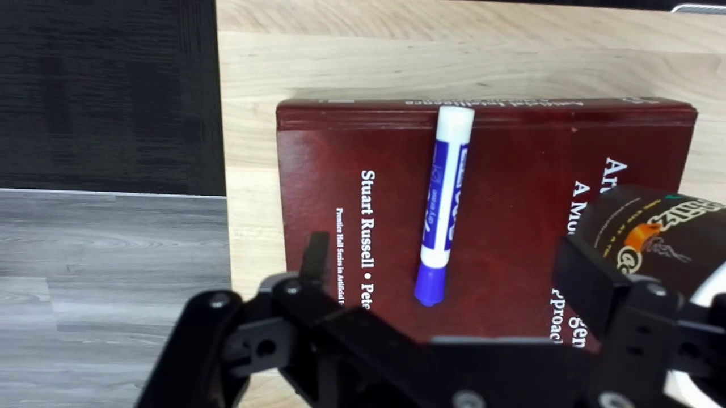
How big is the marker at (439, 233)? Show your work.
Physical span ≈ 12.1 cm
Opposite edges: (430, 306), (457, 106)
Span in pixels = √((457 − 430)² + (306 − 106)²) = 202 px
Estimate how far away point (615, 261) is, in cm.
20.9
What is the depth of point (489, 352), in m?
0.09
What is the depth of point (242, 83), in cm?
26.3
